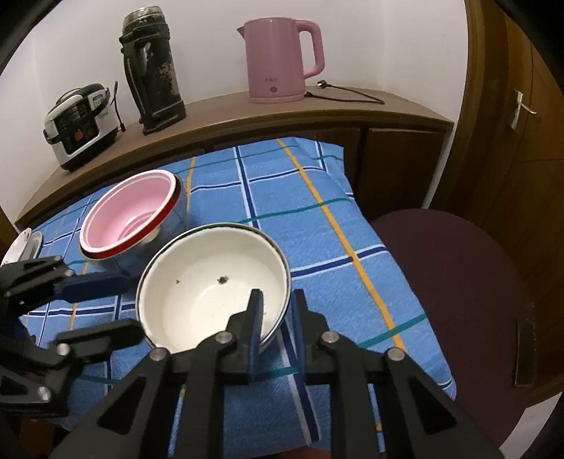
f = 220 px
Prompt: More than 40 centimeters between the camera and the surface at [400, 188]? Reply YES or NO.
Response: YES

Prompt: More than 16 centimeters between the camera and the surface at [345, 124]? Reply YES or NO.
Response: YES

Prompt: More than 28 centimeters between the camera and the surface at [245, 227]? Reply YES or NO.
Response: NO

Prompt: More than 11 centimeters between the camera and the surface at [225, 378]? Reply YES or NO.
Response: NO

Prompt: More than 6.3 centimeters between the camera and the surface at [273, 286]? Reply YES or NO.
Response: YES

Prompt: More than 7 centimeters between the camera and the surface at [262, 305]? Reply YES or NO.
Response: YES

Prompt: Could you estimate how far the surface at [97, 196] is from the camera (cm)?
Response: 31.7 centimeters

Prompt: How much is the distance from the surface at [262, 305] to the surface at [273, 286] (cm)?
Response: 3.5 centimeters

